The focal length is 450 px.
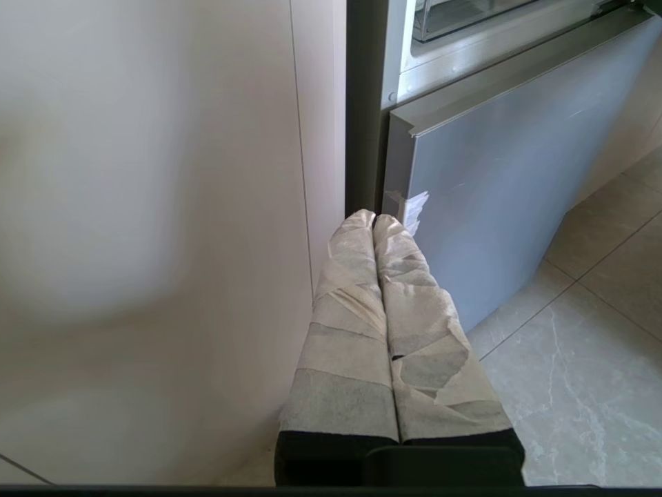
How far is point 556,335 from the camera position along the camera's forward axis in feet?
4.121

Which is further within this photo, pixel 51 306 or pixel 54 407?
pixel 54 407

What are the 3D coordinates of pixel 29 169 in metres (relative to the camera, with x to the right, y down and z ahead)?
(-0.237, -0.062, 0.358)

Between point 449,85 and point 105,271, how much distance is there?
1.534 ft

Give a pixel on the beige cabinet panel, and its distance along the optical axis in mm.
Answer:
(98, 207), 417 mm

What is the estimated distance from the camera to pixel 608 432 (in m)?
1.078

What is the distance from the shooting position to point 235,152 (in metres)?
0.477

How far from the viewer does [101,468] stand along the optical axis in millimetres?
689

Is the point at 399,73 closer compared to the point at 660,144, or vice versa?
the point at 399,73

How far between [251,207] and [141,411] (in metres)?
0.356

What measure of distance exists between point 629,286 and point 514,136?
3.218 feet

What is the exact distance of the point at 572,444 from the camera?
3.469ft

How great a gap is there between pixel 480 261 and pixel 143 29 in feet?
2.455

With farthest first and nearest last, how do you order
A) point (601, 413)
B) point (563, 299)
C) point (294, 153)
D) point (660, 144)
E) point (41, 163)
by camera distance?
point (660, 144) > point (563, 299) > point (601, 413) > point (294, 153) > point (41, 163)

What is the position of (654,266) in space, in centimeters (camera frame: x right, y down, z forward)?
(101.2, 5.5, 142.8)

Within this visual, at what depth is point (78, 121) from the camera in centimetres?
35.8

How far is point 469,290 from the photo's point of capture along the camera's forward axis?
999 mm

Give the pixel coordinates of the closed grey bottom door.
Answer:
(477, 200)

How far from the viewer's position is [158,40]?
35.9 cm
